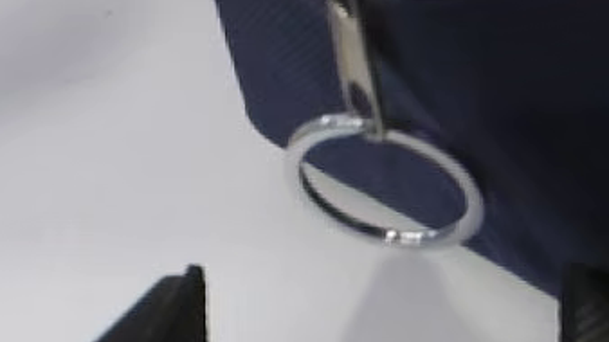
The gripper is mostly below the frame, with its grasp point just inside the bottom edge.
(1) gripper to the bag at column 581, row 0: go left or go right?
Solution: Going by the photo, right.
